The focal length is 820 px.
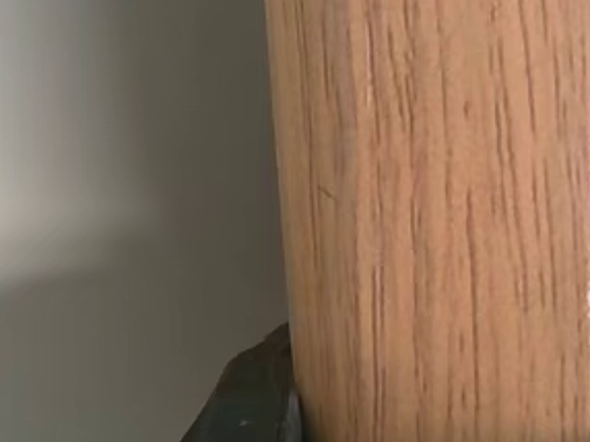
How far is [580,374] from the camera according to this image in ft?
0.220

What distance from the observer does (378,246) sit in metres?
0.068

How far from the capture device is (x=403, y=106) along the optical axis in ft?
0.220

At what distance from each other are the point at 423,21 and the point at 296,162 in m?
0.017

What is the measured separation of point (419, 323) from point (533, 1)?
28 millimetres

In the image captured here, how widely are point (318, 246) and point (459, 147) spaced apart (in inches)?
0.58

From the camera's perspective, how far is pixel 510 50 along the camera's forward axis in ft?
0.218

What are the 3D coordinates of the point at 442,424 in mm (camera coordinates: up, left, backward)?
(-17, -12, -67)

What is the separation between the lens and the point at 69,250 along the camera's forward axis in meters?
0.109

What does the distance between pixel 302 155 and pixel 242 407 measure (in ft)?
0.077

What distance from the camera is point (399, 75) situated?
2.64 inches

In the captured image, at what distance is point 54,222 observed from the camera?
0.108m

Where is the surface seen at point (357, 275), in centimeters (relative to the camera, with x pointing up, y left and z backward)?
(-0.5, -0.5, -6.8)

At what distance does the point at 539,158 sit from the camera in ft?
0.218

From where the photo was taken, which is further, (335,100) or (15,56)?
(15,56)

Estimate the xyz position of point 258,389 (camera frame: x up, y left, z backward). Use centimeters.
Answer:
(-1.6, 0.3, -7.7)

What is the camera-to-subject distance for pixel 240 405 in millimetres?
75

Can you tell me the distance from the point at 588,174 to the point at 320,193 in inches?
0.89

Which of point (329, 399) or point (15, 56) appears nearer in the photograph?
point (329, 399)
